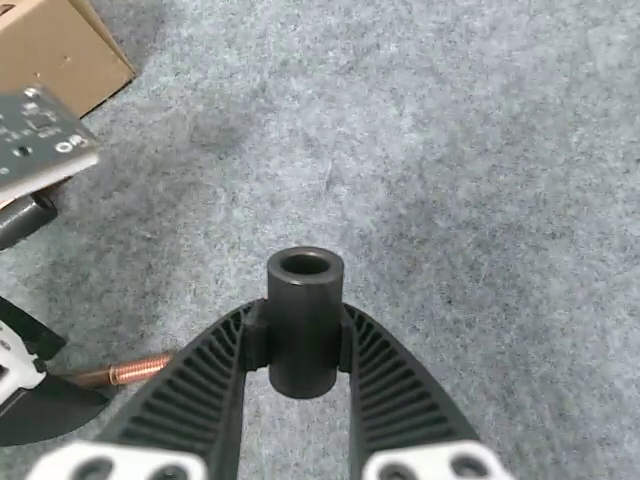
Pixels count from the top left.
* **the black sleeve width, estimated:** 19 mm
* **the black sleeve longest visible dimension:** 42 mm
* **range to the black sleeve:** 113 mm
